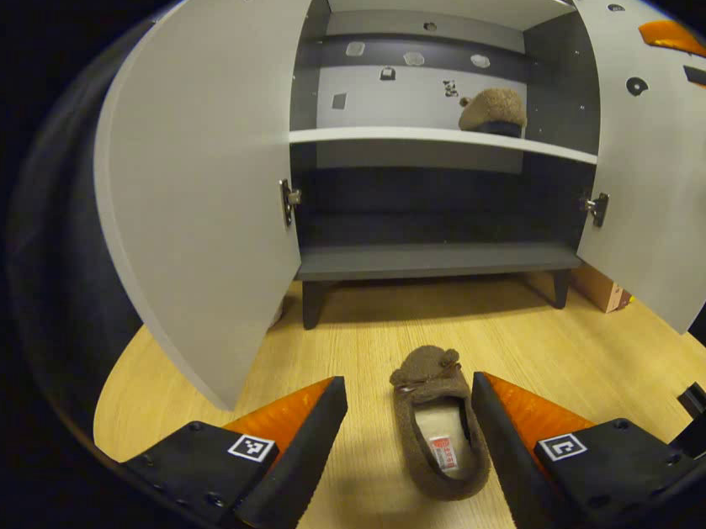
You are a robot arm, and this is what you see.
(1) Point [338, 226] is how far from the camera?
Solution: 21.7in
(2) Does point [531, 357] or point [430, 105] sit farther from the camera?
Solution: point [430, 105]
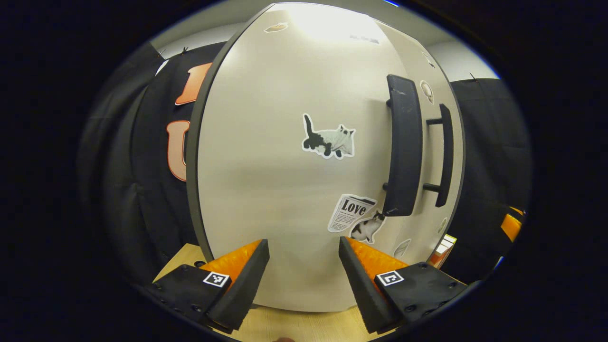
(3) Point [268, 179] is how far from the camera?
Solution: 5.9in
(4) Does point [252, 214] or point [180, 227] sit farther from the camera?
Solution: point [180, 227]
